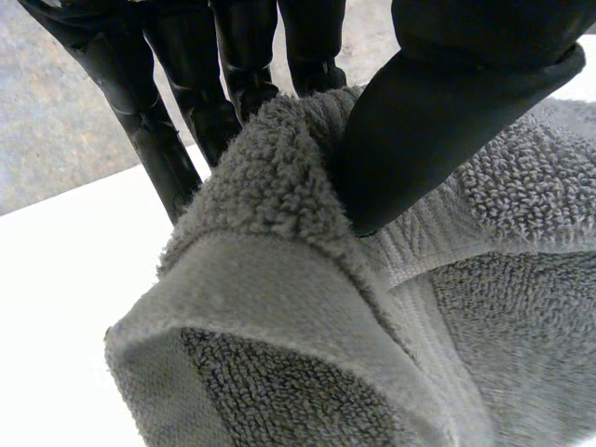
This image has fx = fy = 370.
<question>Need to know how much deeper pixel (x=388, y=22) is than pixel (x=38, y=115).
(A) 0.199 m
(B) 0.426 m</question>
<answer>(A) 0.199 m</answer>
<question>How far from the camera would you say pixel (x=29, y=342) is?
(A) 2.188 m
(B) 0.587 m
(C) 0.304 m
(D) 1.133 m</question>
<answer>(C) 0.304 m</answer>
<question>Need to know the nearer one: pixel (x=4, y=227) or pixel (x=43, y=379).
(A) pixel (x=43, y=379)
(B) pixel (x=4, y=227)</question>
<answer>(A) pixel (x=43, y=379)</answer>
